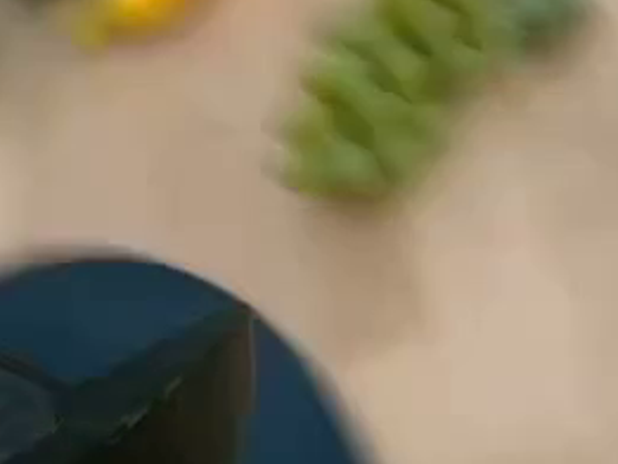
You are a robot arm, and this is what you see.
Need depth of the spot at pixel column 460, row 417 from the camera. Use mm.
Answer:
About 278 millimeters.
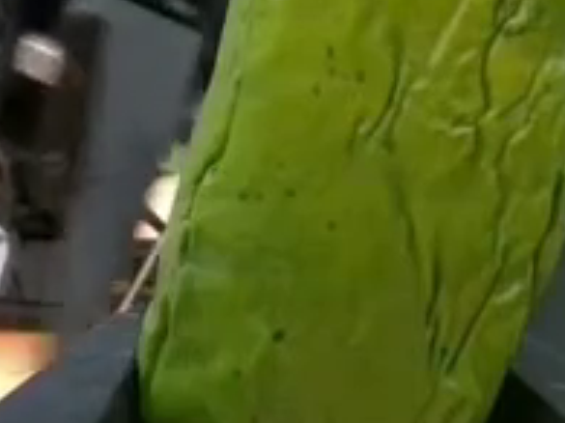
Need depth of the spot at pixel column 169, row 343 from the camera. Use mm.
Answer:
About 88 millimeters.
